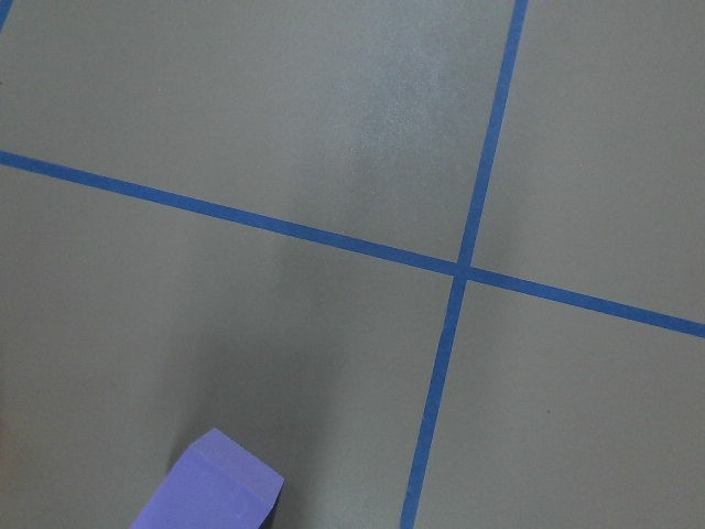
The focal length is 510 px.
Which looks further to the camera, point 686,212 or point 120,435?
point 686,212

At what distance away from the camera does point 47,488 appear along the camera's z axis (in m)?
0.347

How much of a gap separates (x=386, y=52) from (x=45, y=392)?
355 millimetres

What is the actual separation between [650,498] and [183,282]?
0.365 metres

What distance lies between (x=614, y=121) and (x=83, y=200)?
40.8cm

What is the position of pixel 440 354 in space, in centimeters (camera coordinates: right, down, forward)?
(6.3, 6.6, 36.6)

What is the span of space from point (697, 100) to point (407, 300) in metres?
0.280

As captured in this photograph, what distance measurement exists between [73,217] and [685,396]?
46.5 cm

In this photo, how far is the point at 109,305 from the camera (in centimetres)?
36.5

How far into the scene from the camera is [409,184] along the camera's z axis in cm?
38.3

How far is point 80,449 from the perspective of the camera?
0.351 metres

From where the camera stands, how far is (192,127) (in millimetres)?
386

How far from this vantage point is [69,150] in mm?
382

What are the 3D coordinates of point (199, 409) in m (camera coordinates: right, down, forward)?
(-0.107, 0.103, 0.357)

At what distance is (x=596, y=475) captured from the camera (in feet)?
1.167

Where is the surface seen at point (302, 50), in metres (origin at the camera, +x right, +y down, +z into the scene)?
(-0.039, -0.166, 0.397)

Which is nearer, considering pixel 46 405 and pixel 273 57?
pixel 46 405

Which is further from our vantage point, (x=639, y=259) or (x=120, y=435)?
(x=639, y=259)

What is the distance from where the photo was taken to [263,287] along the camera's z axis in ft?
1.213

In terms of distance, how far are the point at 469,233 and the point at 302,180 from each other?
0.431 feet

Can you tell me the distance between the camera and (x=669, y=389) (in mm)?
365
